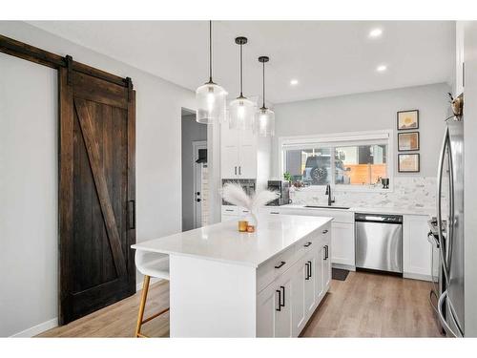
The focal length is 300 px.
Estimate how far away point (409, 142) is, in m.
4.398
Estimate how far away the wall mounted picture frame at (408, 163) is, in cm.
439.8
